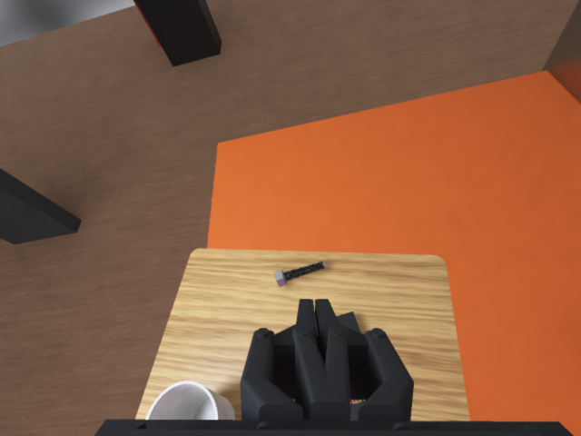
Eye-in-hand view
<question>The cup at (191, 403) is on the left or the right of the end effector?</question>
<answer>left</answer>
<question>how far r the fingers from the bolt at (296, 272)</question>
<answer>~0.316 m</answer>
<question>If the hand keeps moving straight where it points, how far until the fingertips are level with the cup at (191, 403)?</question>
<answer>~0.196 m</answer>
<question>gripper has to go right for the point at (375, 326)?</question>
<answer>yes</answer>
